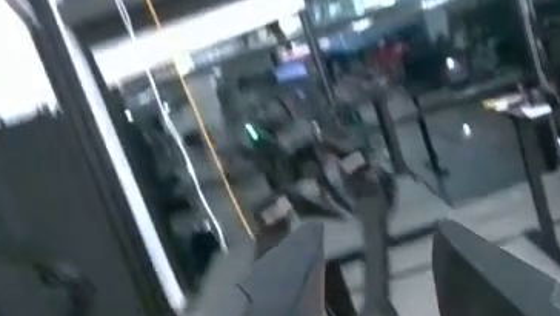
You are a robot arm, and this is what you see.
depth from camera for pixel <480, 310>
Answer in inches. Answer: 3.0 in
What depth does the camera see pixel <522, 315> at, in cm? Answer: 6.4 cm
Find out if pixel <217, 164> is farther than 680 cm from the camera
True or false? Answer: false
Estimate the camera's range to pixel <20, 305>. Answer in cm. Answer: 298.4 cm
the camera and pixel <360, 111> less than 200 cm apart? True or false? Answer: false
